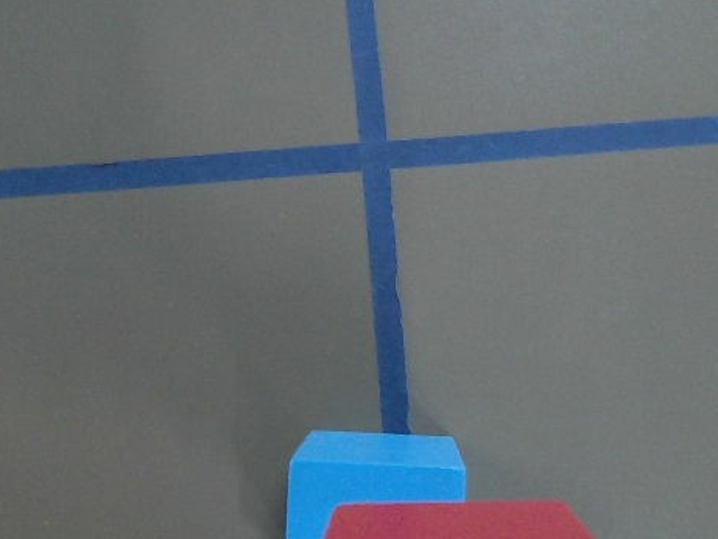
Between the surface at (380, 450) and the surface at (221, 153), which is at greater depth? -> The surface at (221, 153).
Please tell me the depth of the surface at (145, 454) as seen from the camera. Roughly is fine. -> 256 millimetres.
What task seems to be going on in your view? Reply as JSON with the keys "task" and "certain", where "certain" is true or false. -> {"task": "handling or stacking coloured blocks", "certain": false}
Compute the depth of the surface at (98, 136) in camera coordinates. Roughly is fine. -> 263 millimetres.
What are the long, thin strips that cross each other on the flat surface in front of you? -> They look like strips of tape stuck to the surface.
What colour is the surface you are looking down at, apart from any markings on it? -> The surface is grey.
